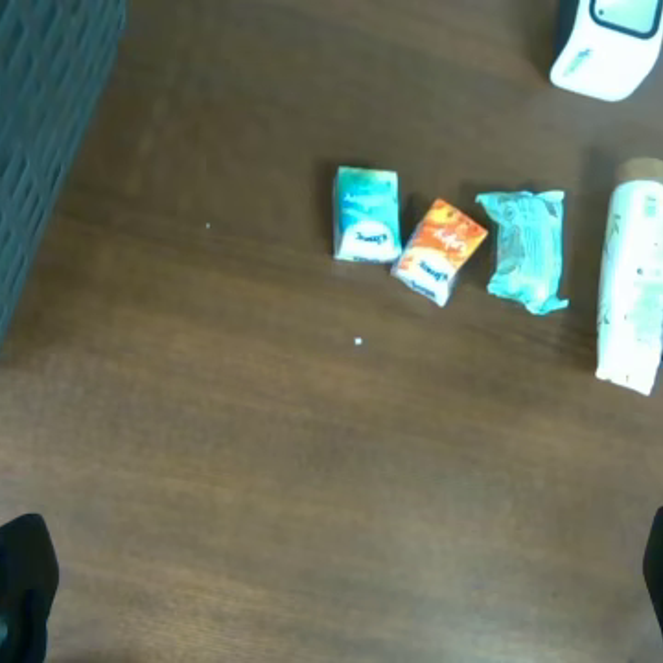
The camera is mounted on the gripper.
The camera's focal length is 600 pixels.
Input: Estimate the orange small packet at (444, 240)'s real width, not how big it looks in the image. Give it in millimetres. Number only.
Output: 45
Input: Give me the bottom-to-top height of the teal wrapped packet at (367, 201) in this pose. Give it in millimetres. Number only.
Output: 32
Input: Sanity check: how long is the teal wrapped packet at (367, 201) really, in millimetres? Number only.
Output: 75
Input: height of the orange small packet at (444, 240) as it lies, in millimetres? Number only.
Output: 32
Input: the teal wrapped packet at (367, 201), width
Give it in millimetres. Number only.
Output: 51
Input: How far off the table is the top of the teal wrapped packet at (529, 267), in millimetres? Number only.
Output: 51
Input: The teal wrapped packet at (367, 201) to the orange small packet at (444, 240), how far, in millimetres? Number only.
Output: 70
